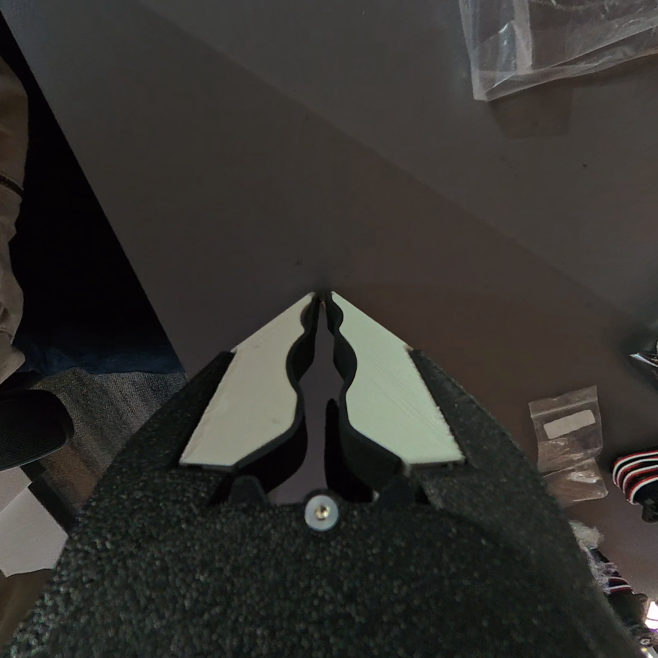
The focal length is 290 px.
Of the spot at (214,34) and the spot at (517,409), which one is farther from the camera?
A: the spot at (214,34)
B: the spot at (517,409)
B

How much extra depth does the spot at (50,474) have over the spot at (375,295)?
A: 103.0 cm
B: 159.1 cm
A

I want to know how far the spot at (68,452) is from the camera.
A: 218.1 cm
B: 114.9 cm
B

